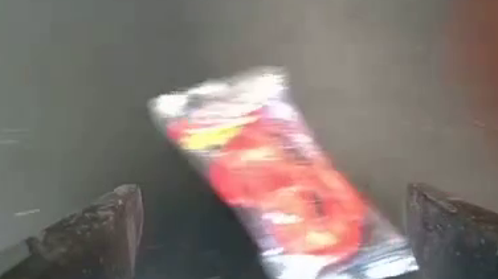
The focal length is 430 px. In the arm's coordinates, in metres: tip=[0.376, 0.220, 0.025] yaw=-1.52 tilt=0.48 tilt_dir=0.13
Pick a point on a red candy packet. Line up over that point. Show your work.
Red candy packet: at (334, 246)
Going straight down, the gripper lands at: (276, 198)
Gap right in the image: about 0.017 m
Gap up in the image: about -0.014 m
Image right, in the arm's axes = (cos(yaw), sin(yaw)) = (cos(-1.52), sin(-1.52)) = (0.051, -0.999)
Image up, in the arm's axes = (-sin(yaw), cos(yaw)) = (0.999, 0.051)
Move = gap right * image right + gap up * image up = 0.017 * (0.051, -0.999) + (-0.014) * (0.999, 0.051) = (-0.013, -0.018) m
Goal = tip + move = (0.376, 0.220) + (-0.013, -0.018) = (0.363, 0.202) m
Distance to move = sqrt((-0.013)^2 + (-0.018)^2) = 0.022 m
Lined up before the move (within 0.02 m)? 0.022 >= 0.02, so no
